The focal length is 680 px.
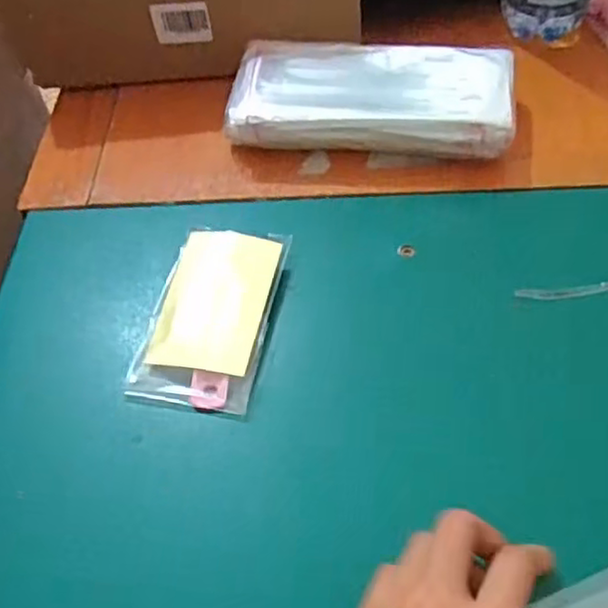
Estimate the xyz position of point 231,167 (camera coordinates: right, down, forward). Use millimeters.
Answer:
(-50, -94, 474)

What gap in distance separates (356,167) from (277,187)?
0.184ft

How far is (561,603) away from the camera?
0.996ft

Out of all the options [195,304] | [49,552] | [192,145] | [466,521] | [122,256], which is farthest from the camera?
[192,145]

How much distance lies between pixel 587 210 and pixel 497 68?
113mm

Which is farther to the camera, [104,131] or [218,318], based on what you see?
[104,131]

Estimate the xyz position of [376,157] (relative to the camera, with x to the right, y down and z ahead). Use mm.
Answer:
(50, -102, 471)

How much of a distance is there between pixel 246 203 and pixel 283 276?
0.071 meters

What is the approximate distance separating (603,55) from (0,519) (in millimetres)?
514

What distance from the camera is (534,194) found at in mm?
443

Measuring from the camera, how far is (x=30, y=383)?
0.386 m

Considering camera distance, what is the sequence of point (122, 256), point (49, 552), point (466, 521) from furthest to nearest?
1. point (122, 256)
2. point (49, 552)
3. point (466, 521)

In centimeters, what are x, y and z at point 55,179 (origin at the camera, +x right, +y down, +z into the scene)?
(-17.6, -8.9, 49.3)

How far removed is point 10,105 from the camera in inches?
22.43

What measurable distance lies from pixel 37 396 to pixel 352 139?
252 millimetres

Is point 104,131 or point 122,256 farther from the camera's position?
point 104,131

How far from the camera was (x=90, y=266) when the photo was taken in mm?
439

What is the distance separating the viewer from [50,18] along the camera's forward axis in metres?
0.521

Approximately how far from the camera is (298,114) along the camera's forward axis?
44.9cm

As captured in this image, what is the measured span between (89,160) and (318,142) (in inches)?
6.67

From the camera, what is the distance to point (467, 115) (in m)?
0.437

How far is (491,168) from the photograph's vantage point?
459 millimetres

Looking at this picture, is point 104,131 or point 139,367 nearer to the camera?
point 139,367
